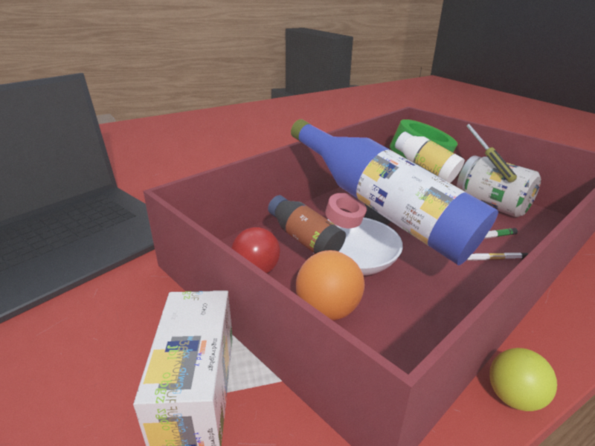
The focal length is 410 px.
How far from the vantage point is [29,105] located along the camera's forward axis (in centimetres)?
64.2

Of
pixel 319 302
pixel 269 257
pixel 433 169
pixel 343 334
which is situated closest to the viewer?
pixel 343 334

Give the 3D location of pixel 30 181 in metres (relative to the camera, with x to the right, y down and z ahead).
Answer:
(-0.433, -0.067, 0.668)

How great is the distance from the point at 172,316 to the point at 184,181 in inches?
8.54

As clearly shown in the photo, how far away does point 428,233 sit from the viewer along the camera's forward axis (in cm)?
47.1

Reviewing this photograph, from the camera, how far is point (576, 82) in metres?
1.297

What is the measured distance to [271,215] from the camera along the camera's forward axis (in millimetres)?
702

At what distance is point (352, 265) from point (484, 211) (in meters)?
0.155

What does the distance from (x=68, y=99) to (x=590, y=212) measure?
81.2 cm

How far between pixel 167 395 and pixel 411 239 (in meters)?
0.445

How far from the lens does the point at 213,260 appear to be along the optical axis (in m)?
0.442

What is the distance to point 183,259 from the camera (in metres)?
0.508

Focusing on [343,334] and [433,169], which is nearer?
[343,334]

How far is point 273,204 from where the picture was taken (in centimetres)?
57.1

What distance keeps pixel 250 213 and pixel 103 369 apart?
0.314 m

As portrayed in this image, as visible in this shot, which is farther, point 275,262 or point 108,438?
point 275,262

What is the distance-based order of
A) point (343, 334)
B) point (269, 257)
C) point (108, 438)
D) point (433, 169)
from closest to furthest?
point (343, 334)
point (108, 438)
point (269, 257)
point (433, 169)

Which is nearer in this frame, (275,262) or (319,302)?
(319,302)

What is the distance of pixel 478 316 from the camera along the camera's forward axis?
13.34 inches

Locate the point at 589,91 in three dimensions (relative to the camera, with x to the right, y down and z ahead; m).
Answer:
(0.904, -0.409, 1.273)

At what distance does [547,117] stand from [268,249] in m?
1.114

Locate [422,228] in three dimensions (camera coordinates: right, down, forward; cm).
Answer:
(14.5, 0.6, 47.5)

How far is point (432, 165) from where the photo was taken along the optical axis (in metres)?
0.635
